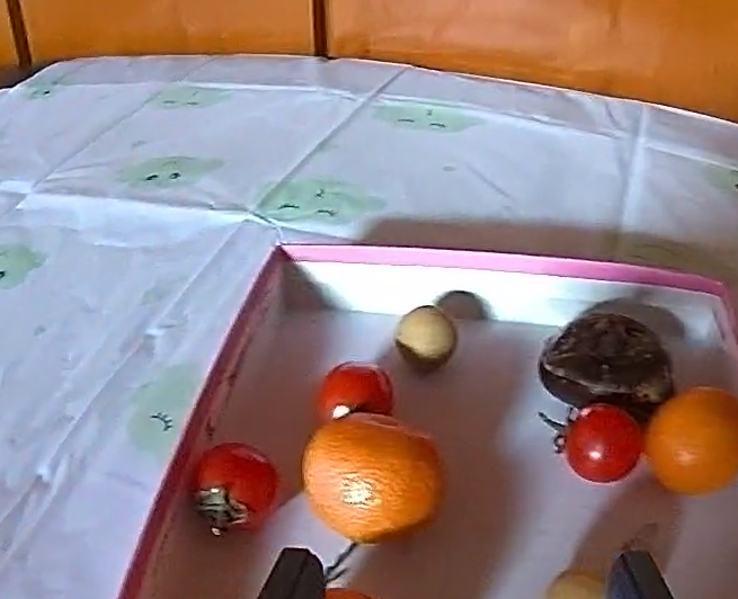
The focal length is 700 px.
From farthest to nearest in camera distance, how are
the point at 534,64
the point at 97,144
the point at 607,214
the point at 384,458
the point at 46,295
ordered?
the point at 534,64 → the point at 97,144 → the point at 607,214 → the point at 46,295 → the point at 384,458

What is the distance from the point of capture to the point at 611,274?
0.872 ft

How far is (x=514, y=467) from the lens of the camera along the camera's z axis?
0.224 metres

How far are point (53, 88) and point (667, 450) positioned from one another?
584mm

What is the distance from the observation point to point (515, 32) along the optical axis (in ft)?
1.638

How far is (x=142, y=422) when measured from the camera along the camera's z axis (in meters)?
0.254

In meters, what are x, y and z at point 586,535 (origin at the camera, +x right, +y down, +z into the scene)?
(0.068, 0.074, 0.201)

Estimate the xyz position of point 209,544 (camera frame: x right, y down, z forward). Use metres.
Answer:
(-0.052, 0.075, 0.205)

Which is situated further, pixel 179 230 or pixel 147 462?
pixel 179 230

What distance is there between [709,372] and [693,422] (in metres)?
0.064

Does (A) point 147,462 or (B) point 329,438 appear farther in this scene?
(A) point 147,462

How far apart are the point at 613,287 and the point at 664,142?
0.674 ft

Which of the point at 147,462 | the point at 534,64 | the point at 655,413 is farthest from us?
the point at 534,64

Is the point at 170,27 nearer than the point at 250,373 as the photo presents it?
No

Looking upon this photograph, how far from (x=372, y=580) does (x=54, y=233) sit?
280mm

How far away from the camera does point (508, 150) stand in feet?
1.328

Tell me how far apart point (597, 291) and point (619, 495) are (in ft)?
0.295

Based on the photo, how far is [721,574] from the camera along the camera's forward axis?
0.607 feet

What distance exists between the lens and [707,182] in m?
0.379

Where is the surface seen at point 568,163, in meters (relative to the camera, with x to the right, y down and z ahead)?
(0.116, -0.082, 0.393)

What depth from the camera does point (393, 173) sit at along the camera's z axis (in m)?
0.382

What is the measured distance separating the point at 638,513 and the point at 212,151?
32.9 cm

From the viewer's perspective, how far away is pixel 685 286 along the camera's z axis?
0.845 ft
